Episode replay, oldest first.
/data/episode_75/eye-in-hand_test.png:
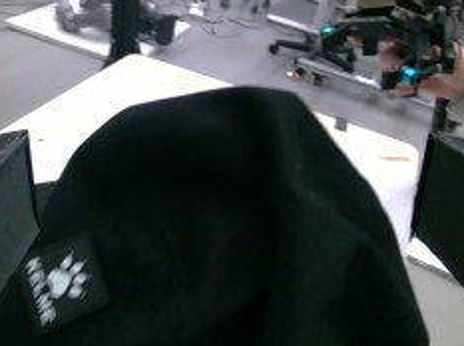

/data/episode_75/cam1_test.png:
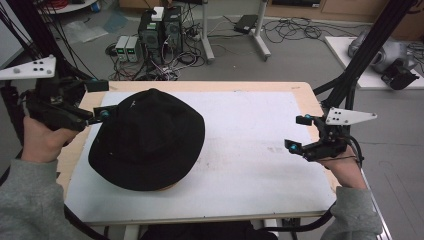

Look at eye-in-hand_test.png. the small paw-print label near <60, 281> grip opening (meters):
0.03
